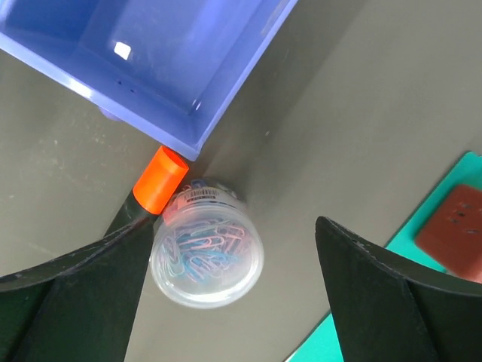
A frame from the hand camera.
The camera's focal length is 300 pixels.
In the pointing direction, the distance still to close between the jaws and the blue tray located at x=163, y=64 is 7.6 cm.
